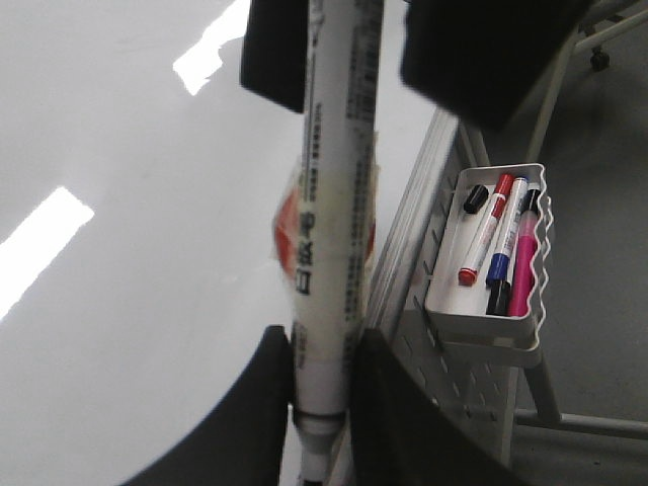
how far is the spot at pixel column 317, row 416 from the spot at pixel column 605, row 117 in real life Approximately 204.7 cm
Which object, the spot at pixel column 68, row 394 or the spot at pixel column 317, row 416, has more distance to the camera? The spot at pixel column 68, row 394
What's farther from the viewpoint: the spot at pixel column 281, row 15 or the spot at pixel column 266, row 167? The spot at pixel column 266, row 167
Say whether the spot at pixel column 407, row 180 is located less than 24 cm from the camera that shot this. No
